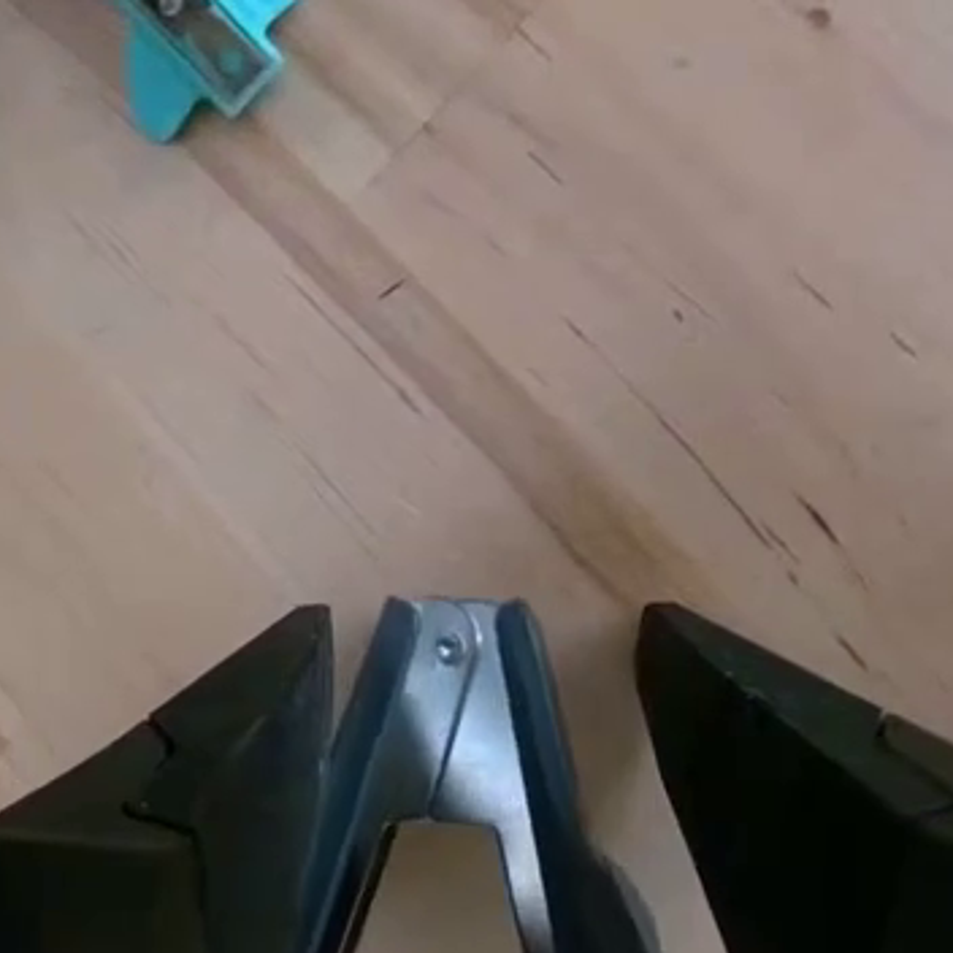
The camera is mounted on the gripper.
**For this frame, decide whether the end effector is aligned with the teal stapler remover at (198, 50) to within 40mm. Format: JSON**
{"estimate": false}

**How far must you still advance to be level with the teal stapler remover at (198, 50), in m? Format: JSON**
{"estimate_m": 0.038}

